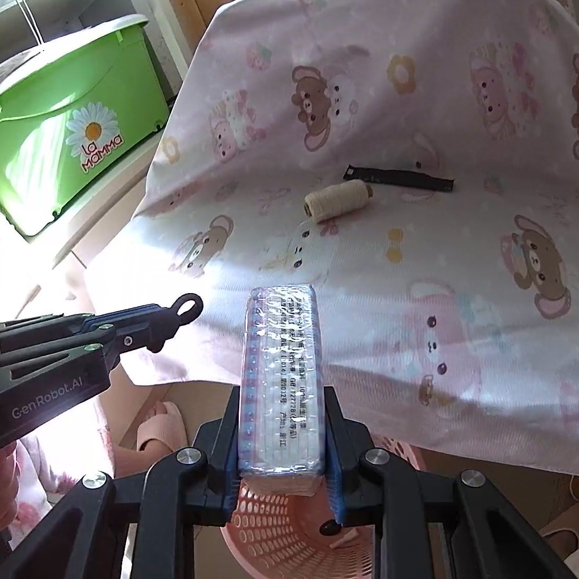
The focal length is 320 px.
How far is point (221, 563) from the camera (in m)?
0.447
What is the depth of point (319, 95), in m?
0.238
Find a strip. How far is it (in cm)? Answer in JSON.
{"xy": [400, 178], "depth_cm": 24.9}
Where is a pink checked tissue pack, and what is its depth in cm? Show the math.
Pixel: (284, 374)
Edge pixels: (241, 388), (323, 390)
Size in pixels = sqrt((323 - 241)**2 + (390 - 388)**2) = 82 px
Physical size ~ 2.6 cm
Depth = focal length * physical size / size in pixels = 320 * 2.6 / 82 = 10.1 cm
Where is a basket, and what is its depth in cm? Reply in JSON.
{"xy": [299, 555], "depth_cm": 36.1}
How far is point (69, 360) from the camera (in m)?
0.098
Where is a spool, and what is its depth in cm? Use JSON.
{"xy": [336, 200], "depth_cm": 22.8}
